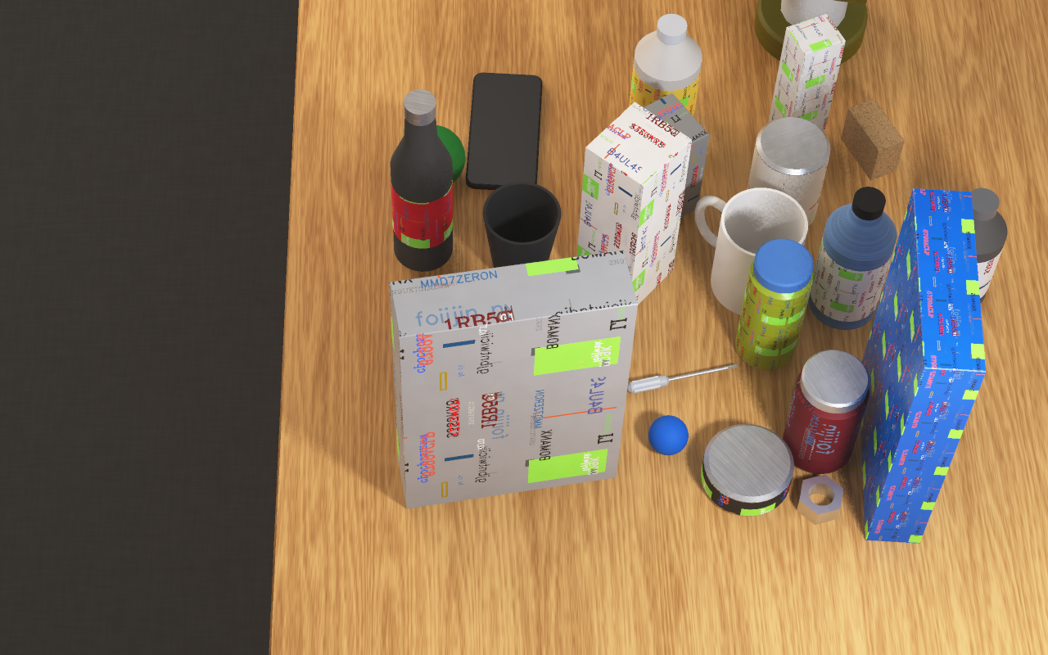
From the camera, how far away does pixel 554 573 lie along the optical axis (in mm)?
1954

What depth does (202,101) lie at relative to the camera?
324.6 cm

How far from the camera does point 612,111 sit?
7.408 ft

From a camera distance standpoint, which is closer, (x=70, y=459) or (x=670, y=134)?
(x=670, y=134)

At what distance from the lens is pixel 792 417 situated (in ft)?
6.485

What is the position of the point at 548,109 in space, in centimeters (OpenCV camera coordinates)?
(2.6, -23.2, 225.8)

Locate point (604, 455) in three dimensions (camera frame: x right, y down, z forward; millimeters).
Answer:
(75, 119, 1971)

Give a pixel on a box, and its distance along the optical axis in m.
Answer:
(808, 70), 2.099 m

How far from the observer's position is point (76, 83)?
3.258 meters

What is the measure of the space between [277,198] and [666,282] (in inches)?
44.85

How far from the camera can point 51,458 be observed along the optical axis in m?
2.893

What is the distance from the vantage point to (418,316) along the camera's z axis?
5.753 ft

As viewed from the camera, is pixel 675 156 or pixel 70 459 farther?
pixel 70 459

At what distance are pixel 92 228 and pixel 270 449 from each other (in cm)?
46.7

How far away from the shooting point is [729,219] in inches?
82.50

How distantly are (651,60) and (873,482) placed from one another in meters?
0.495

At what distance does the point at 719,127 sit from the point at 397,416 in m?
0.543

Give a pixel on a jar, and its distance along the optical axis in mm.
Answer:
(827, 411), 1924 mm

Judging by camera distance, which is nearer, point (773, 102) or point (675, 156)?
point (675, 156)
